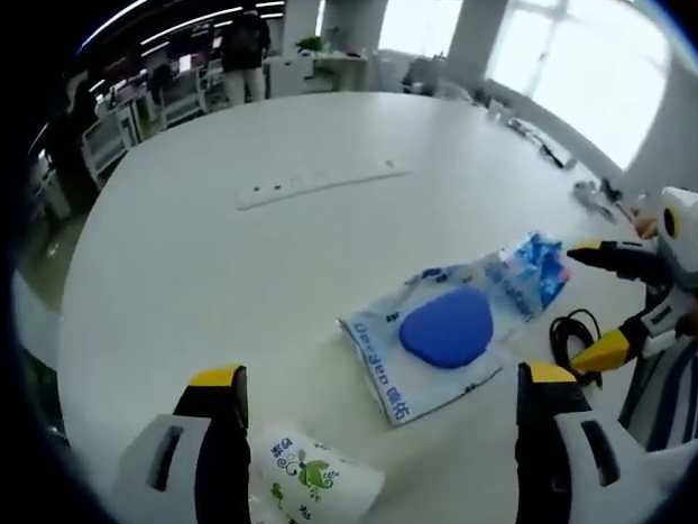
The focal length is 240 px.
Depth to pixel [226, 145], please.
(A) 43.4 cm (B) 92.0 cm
(A)
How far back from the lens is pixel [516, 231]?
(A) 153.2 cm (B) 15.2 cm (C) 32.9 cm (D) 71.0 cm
(C)
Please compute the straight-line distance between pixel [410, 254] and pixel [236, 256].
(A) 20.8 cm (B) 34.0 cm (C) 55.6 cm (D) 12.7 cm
(A)
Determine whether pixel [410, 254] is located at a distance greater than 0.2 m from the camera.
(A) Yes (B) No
(A)
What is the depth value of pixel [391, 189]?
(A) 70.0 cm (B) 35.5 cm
(B)
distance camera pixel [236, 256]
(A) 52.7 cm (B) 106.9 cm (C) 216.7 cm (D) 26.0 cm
(D)
